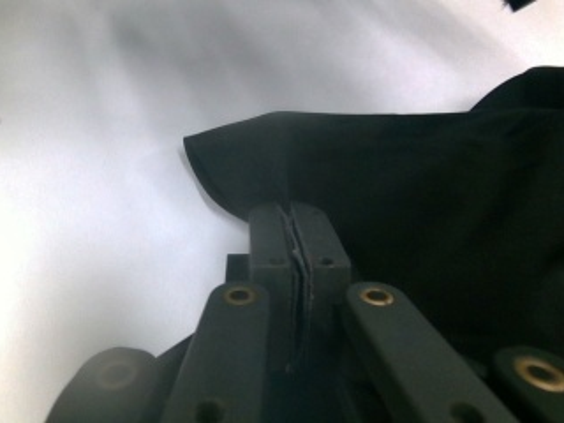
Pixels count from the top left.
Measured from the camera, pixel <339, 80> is 0.159 m away.
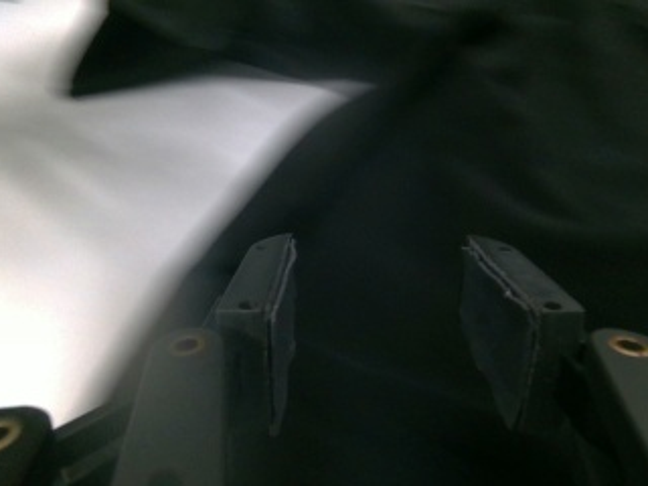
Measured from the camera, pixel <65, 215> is 0.189 m away.
